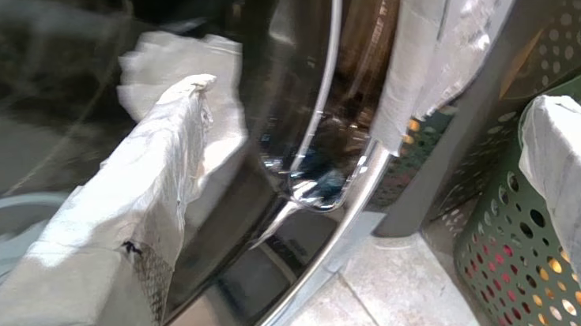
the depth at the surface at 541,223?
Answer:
Judging by eye, the surface at 541,223 is 46.3 centimeters from the camera.
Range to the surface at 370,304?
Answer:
The surface at 370,304 has a depth from the camera of 68.1 centimeters.
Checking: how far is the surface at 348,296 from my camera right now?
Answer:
From where the picture was taken, the surface at 348,296 is about 68.6 centimeters away.
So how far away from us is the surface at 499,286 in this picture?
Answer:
The surface at 499,286 has a depth from the camera of 57.9 centimeters.
